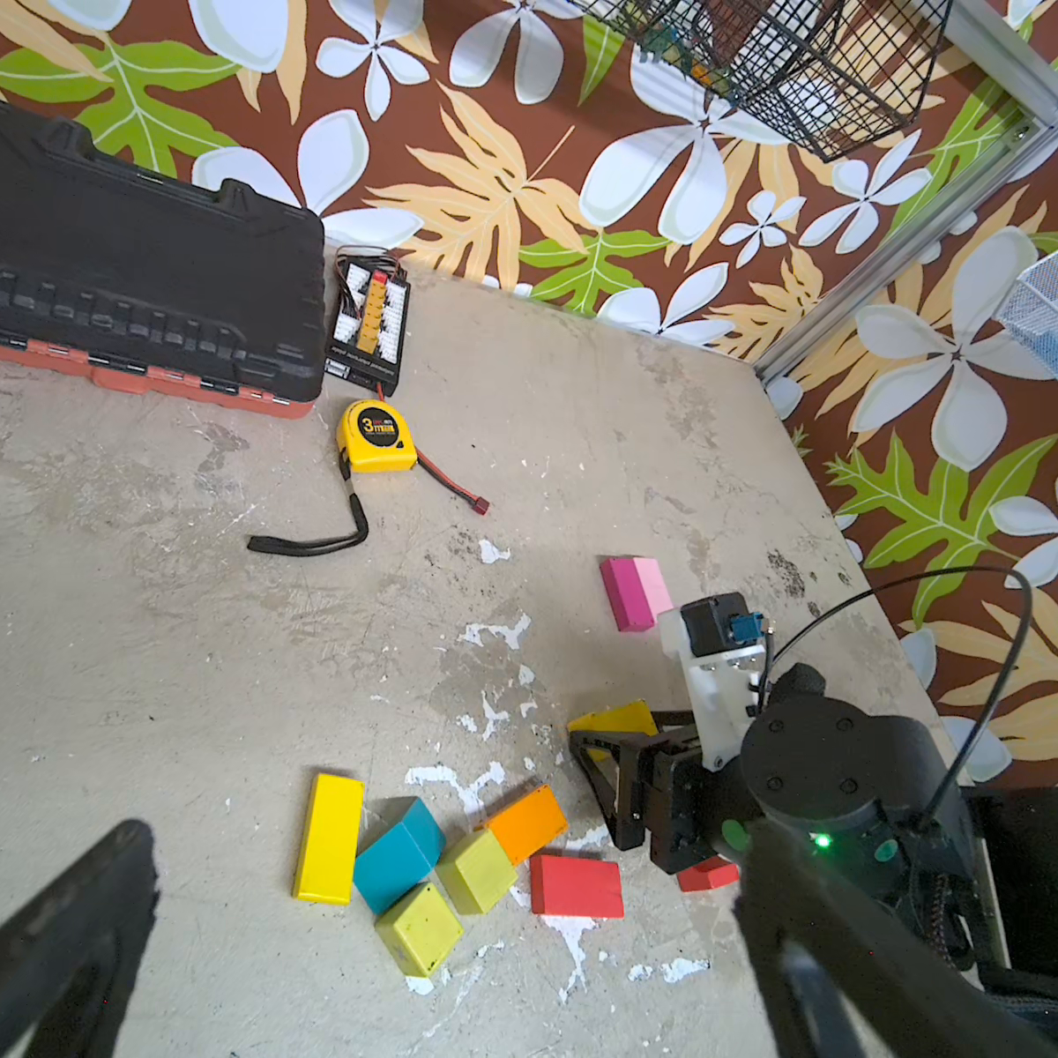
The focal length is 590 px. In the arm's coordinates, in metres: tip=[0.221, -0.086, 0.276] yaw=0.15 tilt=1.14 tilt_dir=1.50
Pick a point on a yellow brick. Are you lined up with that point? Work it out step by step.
Yellow brick: at (337, 799)
Where the gripper would land if lowered vertically: (211, 945)
Gap right in the image ≈ 0.052 m
Gap up in the image ≈ 0.063 m
Image right, in the arm's axes = (cos(yaw), sin(yaw)) = (cos(0.15), sin(0.15)) = (0.989, 0.149)
Image up, in the arm's axes = (-sin(yaw), cos(yaw)) = (-0.149, 0.989)
Move = gap right × image right + gap up × image up = 0.052 × (0.989, 0.149) + 0.063 × (-0.149, 0.989) = (0.042, 0.070) m
Goal = tip + move = (0.221, -0.086) + (0.042, 0.070) = (0.263, -0.016) m
Length of the move = √(0.042² + 0.070²) = 0.082 m
Lined up (within 0.02 m)? 0.082 ≥ 0.02, so no
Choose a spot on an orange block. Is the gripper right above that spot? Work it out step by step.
Orange block: at (531, 824)
Where the gripper would land if lowered vertically: (211, 945)
Gap right in the image ≈ 0.179 m
Gap up in the image ≈ 0.059 m
Image right, in the arm's axes = (cos(yaw), sin(yaw)) = (cos(0.15), sin(0.15)) = (0.989, 0.149)
Image up, in the arm's axes = (-sin(yaw), cos(yaw)) = (-0.149, 0.989)
Move = gap right × image right + gap up × image up = 0.179 × (0.989, 0.149) + 0.059 × (-0.149, 0.989) = (0.168, 0.085) m
Goal = tip + move = (0.221, -0.086) + (0.168, 0.085) = (0.389, -0.001) m
Length of the move = √(0.168² + 0.085²) = 0.188 m
Lined up (within 0.02 m)? 0.188 ≥ 0.02, so no
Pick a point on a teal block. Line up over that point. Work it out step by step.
Teal block: at (401, 857)
Where the gripper would land if lowered vertically: (211, 945)
Gap right in the image ≈ 0.090 m
Gap up in the image ≈ 0.037 m
Image right, in the arm's axes = (cos(yaw), sin(yaw)) = (cos(0.15), sin(0.15)) = (0.989, 0.149)
Image up, in the arm's axes = (-sin(yaw), cos(yaw)) = (-0.149, 0.989)
Move = gap right × image right + gap up × image up = 0.090 × (0.989, 0.149) + 0.037 × (-0.149, 0.989) = (0.083, 0.050) m
Goal = tip + move = (0.221, -0.086) + (0.083, 0.050) = (0.304, -0.036) m
Length of the move = √(0.083² + 0.050²) = 0.097 m
Already lined up (within 0.02 m)? 0.097 ≥ 0.02, so no
